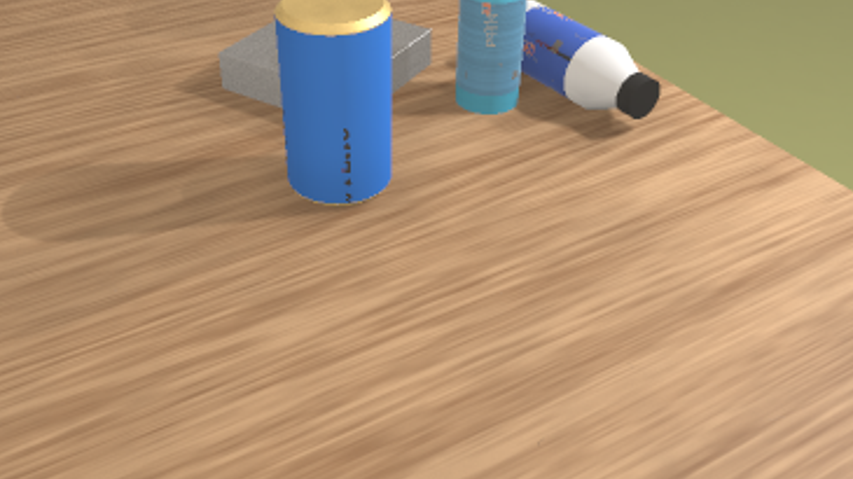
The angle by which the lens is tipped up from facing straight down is 52 degrees.
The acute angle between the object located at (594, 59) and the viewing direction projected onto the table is 37 degrees.
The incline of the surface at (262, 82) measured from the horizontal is 90 degrees.
